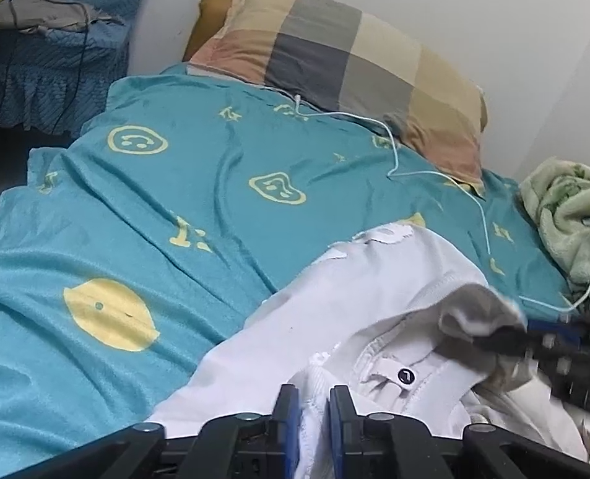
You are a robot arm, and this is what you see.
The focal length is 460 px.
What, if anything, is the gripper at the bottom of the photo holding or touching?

The gripper appears to be pinching a fold of the white fabric between its fingertips.

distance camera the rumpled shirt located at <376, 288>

I'd estimate 11.7in.

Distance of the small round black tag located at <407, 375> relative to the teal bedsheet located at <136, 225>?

Roughly 9.8in.

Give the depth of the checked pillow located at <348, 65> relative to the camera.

It's 39.5in away.

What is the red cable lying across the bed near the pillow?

The thin cable lying across the bed is white, not red.

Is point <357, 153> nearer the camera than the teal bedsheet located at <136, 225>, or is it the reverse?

The nearer one is the teal bedsheet located at <136, 225>.

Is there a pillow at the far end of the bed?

Yes, there is a pillow at the far end of the bed.

